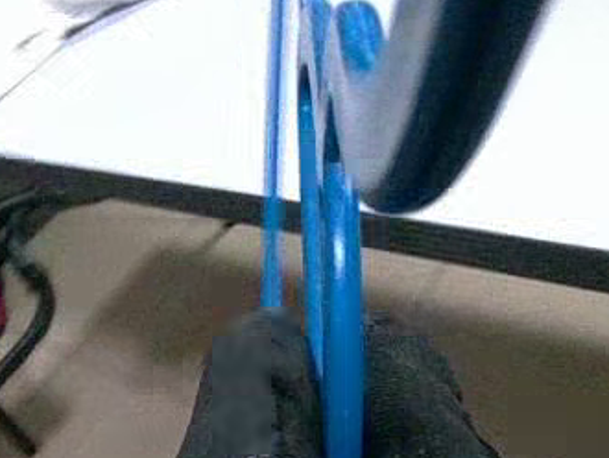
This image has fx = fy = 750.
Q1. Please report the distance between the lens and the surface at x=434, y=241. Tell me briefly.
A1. The z-distance from the camera to the surface at x=434, y=241 is 22.8 centimetres.

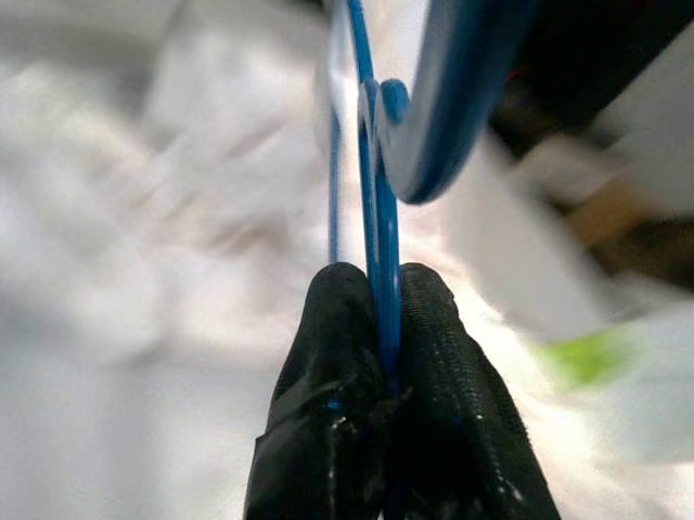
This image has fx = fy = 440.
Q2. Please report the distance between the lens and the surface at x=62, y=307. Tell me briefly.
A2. The z-distance from the camera to the surface at x=62, y=307 is 18.7 centimetres.

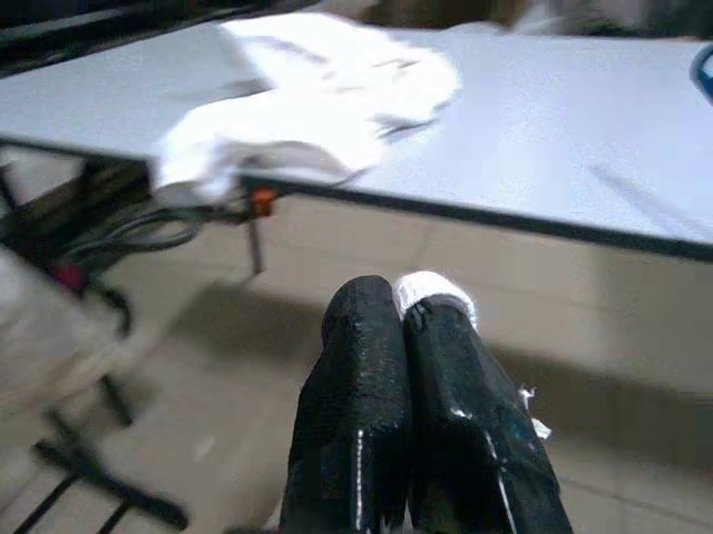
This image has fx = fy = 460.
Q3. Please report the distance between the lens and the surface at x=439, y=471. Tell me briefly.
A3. The z-distance from the camera to the surface at x=439, y=471 is 6.0 centimetres.

